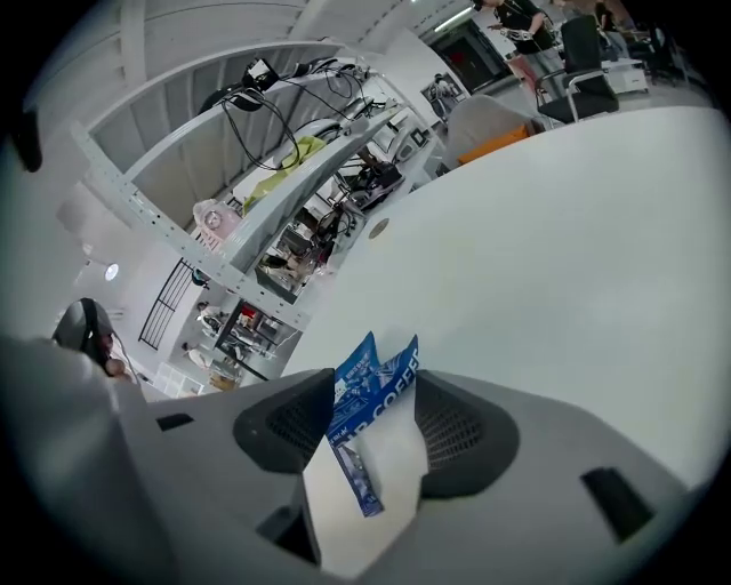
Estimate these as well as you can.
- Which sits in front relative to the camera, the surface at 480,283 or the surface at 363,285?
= surface at 480,283
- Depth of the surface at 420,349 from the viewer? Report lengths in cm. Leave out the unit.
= 13.9
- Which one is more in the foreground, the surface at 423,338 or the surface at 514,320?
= surface at 514,320
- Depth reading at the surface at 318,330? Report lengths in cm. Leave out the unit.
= 31.5
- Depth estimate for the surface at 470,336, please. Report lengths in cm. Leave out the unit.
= 11.4
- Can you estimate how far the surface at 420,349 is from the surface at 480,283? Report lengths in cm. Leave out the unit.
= 7.5
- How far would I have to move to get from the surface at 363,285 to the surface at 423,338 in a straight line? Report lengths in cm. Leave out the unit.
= 15.4
